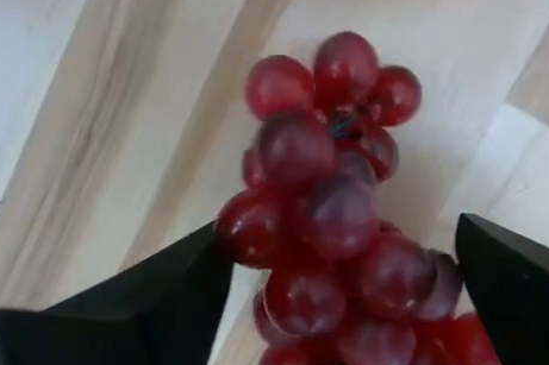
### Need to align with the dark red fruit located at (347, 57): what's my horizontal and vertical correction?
right: 0.0 centimetres, then up: 4.7 centimetres

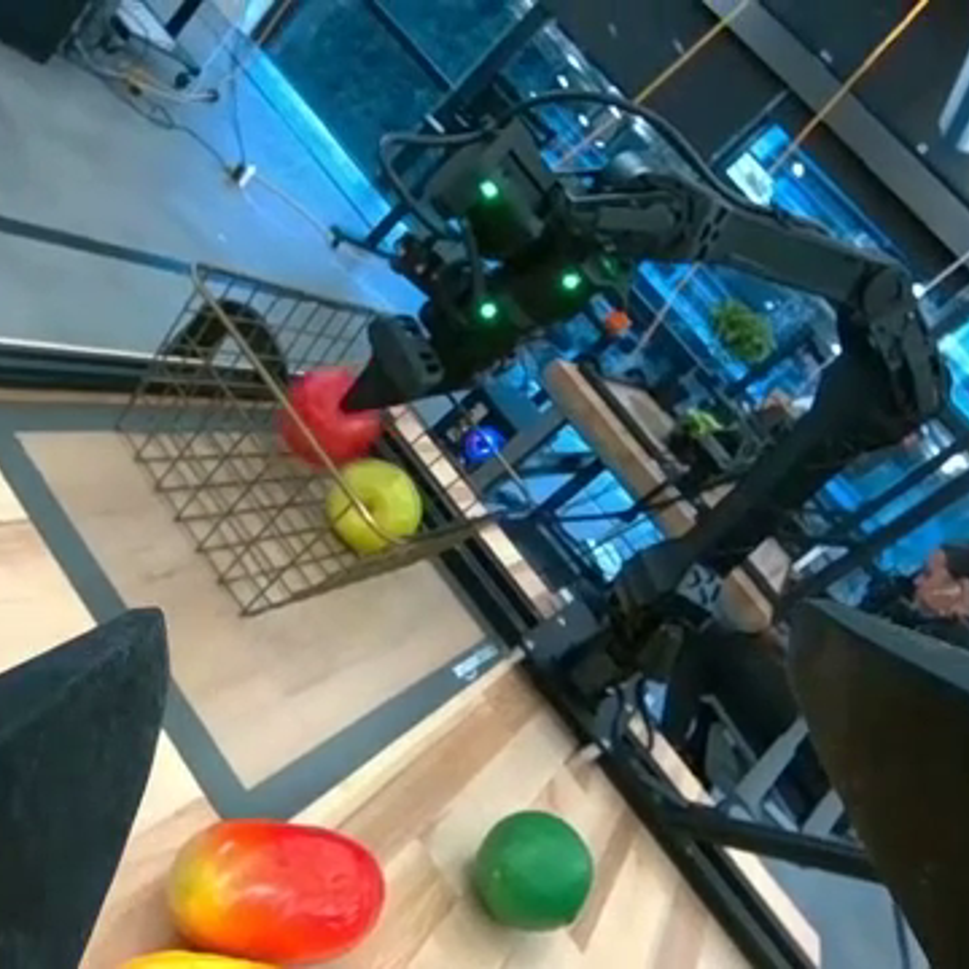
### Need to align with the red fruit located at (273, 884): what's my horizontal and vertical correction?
left: 6.3 centimetres, then down: 21.9 centimetres

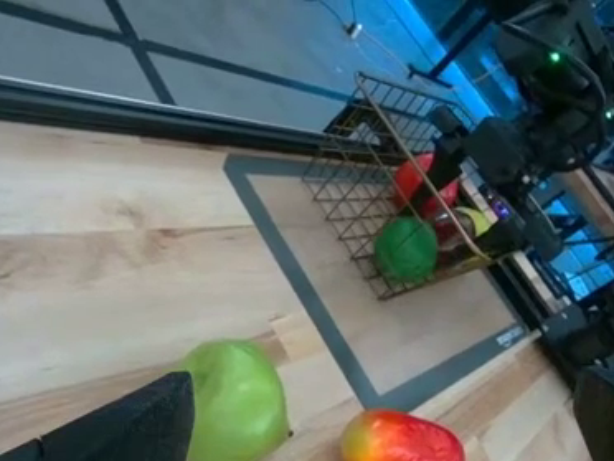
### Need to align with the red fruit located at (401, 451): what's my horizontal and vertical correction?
right: 3.4 centimetres, then down: 16.4 centimetres

